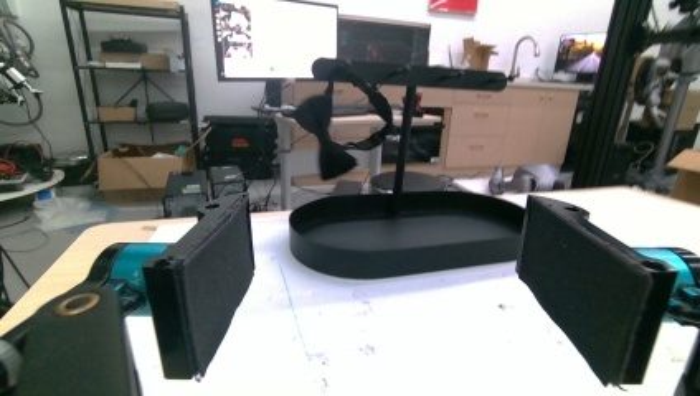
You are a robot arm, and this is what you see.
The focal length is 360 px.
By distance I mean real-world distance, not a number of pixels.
the spot at pixel [103, 243] → the spot at pixel [154, 226] length:
0.056 meters
T-shaped stand (x, y):
[410, 80]
the spot at pixel [118, 93] depth from viewpoint:
2.790 meters
